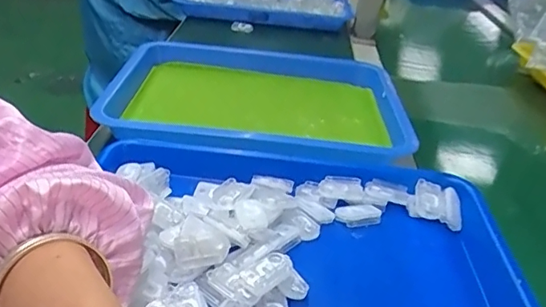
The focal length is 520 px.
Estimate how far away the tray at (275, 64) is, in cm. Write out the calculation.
Edge pixels: (91, 107), (410, 121)
True size ≈ 39.5 cm
Apparent size = sqrt((410 - 91)^2 + (121 - 107)^2) = 319 px
Depth = focal length * true size / apparent size = 520 * 39.5 / 319 = 64.4 cm
